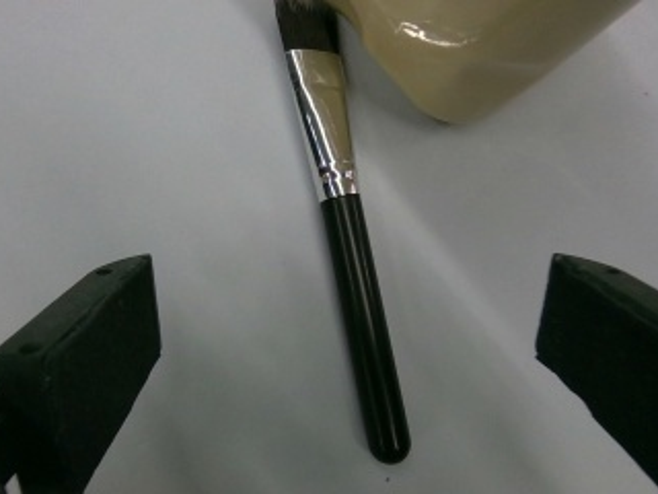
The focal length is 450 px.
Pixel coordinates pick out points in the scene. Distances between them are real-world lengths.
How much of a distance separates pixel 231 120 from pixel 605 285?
0.10 m

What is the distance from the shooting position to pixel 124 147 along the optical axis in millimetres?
126

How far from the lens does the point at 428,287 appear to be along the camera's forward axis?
0.435 feet

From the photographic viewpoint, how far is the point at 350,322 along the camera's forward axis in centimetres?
12.4

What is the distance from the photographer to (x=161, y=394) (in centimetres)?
11.9

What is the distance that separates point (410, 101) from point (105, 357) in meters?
0.11

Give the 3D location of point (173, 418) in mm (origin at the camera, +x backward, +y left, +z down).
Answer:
(-118, 42, 46)

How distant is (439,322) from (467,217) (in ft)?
0.11

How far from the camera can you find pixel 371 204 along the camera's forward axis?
5.26 inches

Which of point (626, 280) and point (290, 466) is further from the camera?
point (290, 466)

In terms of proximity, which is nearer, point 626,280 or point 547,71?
point 626,280

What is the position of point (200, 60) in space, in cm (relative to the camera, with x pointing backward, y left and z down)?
(-13.2, 3.9, -5.6)

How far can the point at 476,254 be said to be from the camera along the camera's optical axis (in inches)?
5.35

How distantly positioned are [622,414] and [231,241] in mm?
96

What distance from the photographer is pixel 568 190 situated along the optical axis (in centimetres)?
14.3

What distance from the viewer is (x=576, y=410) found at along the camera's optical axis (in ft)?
0.44

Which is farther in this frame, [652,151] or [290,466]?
[652,151]

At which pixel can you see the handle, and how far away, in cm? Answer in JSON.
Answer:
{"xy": [367, 318], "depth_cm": 12.3}
